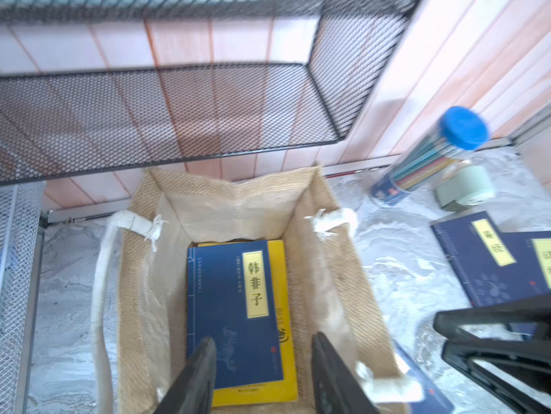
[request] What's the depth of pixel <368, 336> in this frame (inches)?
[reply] 7.9 inches
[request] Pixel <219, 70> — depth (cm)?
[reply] 28.3 centimetres
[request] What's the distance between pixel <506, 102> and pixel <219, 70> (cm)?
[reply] 64.7 centimetres
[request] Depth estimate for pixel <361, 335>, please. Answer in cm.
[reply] 20.3 centimetres
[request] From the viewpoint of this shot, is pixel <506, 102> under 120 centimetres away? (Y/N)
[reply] Y
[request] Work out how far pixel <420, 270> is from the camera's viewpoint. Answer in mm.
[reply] 467 millimetres
